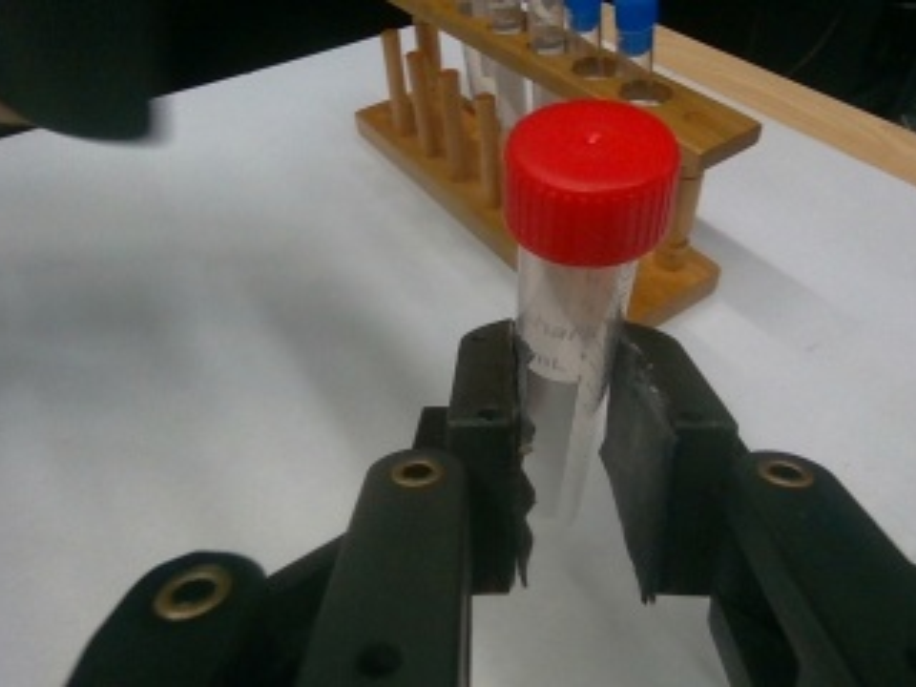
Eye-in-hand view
Depth reading at the wooden rack? Roughly is fine. Use a full sentence.
=> The z-distance from the camera to the wooden rack is 0.34 meters.
Estimate, in the real 3D scene, the distance from the red cap at x=591, y=153 to the wooden rack at x=433, y=130. Roughly is fine. Use a full sentence.
=> Between the red cap at x=591, y=153 and the wooden rack at x=433, y=130, the distance is 0.31 meters.
would the red cap be more than 0.04 meters across
Write 1 for yes and 0 for no.
=> 0
